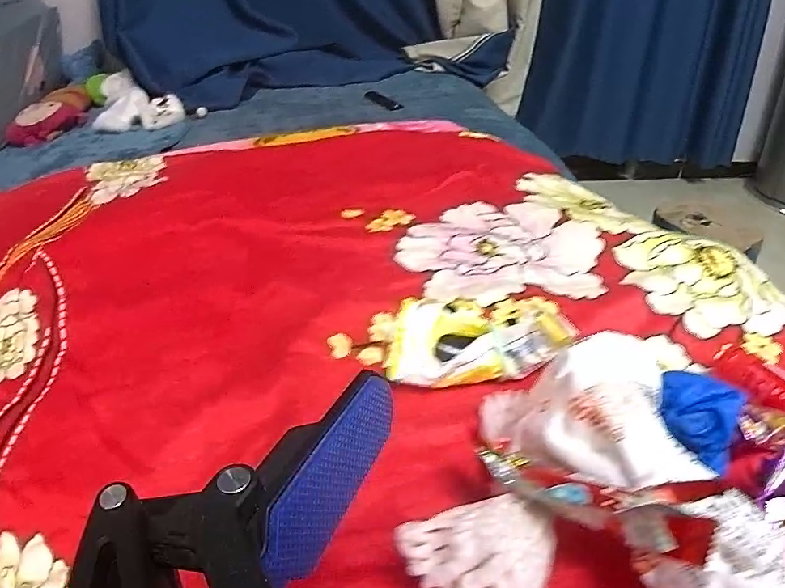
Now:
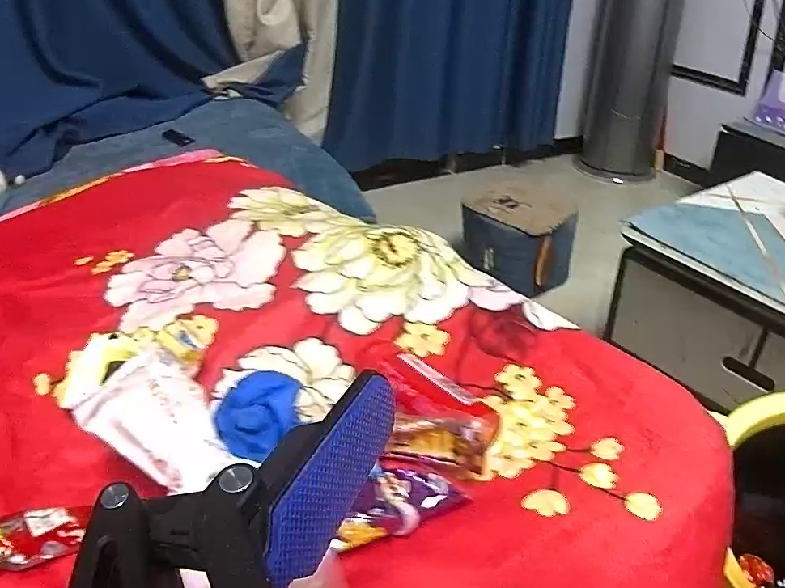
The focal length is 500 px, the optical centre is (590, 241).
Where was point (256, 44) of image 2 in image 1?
[463, 23]
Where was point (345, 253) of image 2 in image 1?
[668, 257]
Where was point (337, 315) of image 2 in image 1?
[680, 317]
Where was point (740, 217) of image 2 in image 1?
out of view
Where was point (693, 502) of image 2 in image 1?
out of view
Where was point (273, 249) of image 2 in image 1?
[590, 241]
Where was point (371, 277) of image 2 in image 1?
[699, 285]
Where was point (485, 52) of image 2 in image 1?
[679, 67]
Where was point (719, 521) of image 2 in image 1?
out of view
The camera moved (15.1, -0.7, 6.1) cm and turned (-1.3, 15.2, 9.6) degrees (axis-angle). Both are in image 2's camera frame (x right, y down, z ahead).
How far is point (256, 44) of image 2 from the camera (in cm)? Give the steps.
Match in image 1: (463, 23)
Lens distortion: too large to triangulate
Depth ≈ 117.8 cm
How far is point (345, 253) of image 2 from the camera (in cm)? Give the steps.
Match in image 1: (668, 257)
Lens distortion: too large to triangulate
Depth ≈ 36.5 cm
